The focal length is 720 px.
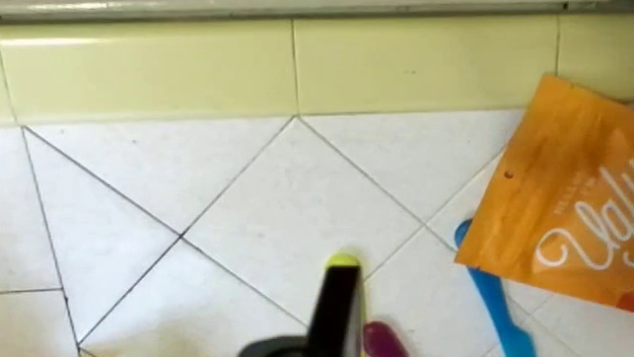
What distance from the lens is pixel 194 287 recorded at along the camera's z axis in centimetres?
47.4

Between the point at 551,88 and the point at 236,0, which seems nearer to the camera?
the point at 551,88

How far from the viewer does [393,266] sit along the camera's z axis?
467mm

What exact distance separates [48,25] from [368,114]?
178 millimetres

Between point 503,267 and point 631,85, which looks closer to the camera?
point 631,85

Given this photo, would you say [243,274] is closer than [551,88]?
No

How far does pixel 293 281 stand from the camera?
0.473 metres

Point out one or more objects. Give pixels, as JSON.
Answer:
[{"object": "green spoon", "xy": [343, 259]}]

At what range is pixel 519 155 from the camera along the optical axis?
1.403ft

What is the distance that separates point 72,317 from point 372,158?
21.8 cm

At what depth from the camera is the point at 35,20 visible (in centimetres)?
42.6

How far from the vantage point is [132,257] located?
1.529 ft

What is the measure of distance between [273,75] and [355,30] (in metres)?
0.052

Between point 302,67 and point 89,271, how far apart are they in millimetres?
187

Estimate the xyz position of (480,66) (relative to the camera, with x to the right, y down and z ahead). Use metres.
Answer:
(0.095, -0.065, 0.414)

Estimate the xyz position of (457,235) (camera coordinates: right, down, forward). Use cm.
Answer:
(9.0, 3.6, 45.3)

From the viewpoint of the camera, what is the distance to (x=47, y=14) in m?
0.443

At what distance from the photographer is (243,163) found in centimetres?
44.0
